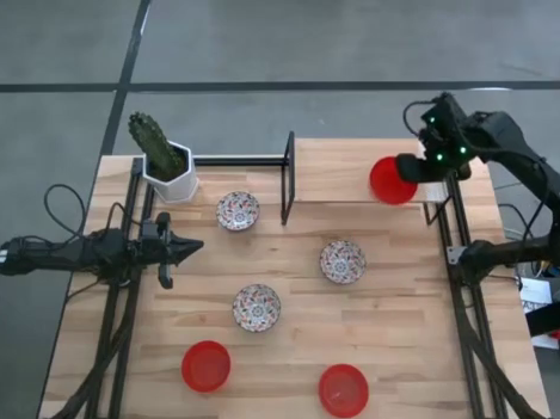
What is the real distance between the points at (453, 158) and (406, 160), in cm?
9.0
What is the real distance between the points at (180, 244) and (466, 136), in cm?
63.9
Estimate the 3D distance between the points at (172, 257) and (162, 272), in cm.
4.7
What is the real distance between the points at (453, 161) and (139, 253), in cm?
69.3
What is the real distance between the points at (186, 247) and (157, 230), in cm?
8.4
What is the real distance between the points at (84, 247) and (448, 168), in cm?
80.5
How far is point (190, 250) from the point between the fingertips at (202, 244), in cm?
3.1
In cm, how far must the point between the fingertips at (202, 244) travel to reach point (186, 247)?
3.8
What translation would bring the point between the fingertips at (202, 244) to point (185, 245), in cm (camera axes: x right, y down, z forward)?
-3.5, 0.1, -1.7
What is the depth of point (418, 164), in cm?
81.8
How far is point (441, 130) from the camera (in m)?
0.748
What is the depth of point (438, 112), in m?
0.735
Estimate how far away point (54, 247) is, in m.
0.855
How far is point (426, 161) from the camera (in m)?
0.823
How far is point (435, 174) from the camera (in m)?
0.811
